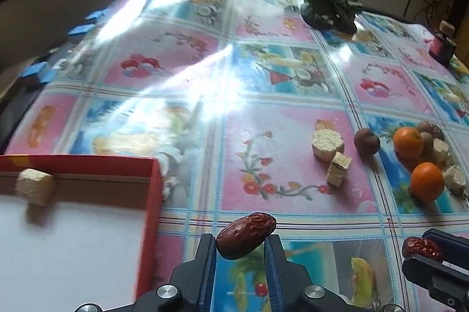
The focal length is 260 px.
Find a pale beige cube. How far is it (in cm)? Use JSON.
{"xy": [36, 186], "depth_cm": 15.8}
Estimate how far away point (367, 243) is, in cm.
17.6
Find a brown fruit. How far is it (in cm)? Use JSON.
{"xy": [247, 232], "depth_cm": 12.1}
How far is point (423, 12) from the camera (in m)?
1.005
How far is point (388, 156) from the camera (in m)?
0.229
